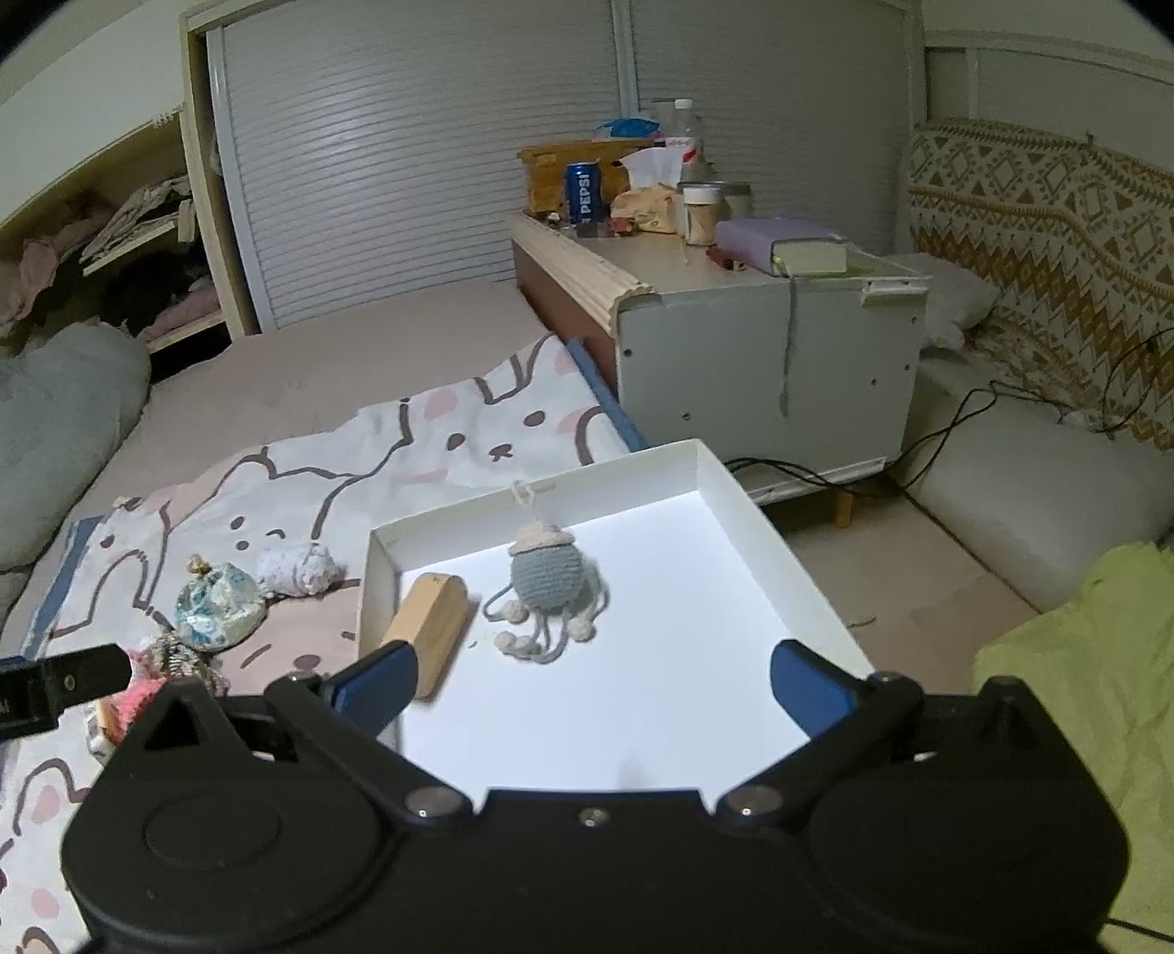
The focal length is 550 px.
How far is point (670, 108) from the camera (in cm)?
94.5
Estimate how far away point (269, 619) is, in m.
0.394
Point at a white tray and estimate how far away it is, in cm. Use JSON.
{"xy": [666, 700], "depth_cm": 30.7}
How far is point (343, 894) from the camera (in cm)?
3.7
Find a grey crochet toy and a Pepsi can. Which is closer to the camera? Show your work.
Grey crochet toy: at (552, 581), depth ~ 34.8 cm
Pepsi can: at (585, 200), depth ~ 79.5 cm
Compare the depths: 34.8 < 79.5
Closer to the camera: grey crochet toy
